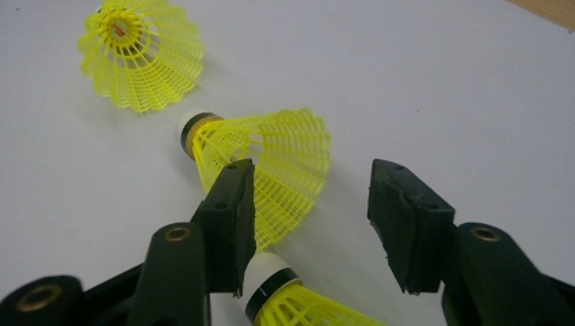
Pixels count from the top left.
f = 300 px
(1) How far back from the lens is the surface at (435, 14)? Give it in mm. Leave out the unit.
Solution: 247
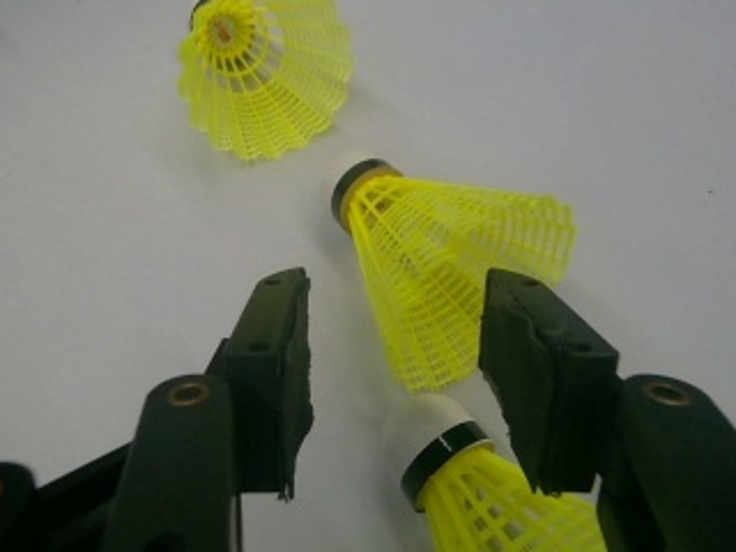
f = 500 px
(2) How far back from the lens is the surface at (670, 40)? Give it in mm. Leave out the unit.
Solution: 231
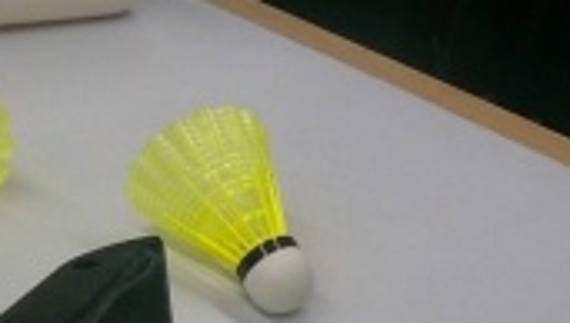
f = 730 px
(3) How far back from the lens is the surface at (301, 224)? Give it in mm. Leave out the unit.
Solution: 346
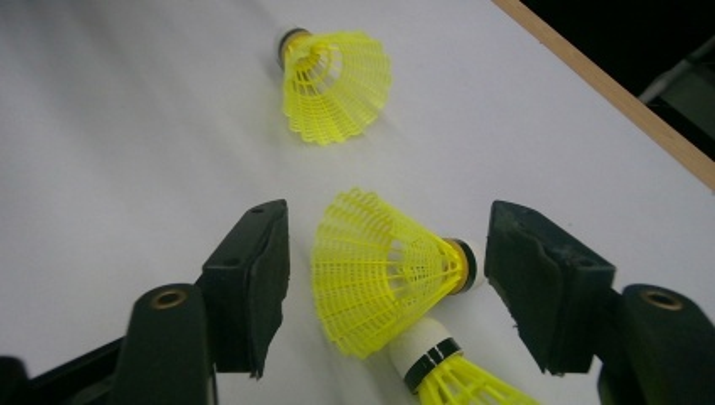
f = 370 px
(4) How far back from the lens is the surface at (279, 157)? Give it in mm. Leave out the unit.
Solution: 202
